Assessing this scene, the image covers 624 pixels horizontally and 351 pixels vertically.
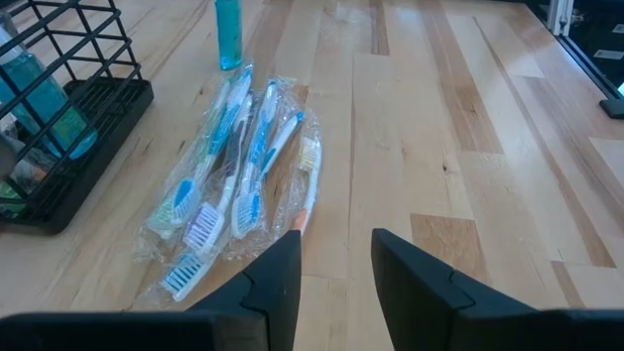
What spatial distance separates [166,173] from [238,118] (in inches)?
2.77

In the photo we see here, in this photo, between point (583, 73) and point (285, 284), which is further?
point (583, 73)

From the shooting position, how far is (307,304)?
0.185 m

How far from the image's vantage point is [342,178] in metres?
0.251

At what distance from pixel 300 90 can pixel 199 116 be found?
0.332 ft

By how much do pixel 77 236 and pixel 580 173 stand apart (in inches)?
14.94

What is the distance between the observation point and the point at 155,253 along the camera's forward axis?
0.199m

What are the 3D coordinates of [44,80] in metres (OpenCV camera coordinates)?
(-0.152, -0.054, 0.183)

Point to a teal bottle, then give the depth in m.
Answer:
(44, 105), 0.198 m

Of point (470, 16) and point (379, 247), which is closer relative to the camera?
point (379, 247)

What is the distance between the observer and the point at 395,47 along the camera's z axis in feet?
1.304

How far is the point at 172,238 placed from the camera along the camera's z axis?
19.5 centimetres

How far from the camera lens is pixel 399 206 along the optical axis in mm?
236

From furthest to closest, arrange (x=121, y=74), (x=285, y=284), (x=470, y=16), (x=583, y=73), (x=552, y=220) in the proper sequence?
(x=470, y=16) → (x=583, y=73) → (x=121, y=74) → (x=552, y=220) → (x=285, y=284)

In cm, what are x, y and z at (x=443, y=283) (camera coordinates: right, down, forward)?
(2.7, 2.2, 6.7)

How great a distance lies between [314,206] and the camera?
23.1 centimetres

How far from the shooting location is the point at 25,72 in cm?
18.7

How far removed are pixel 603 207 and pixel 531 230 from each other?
70 millimetres
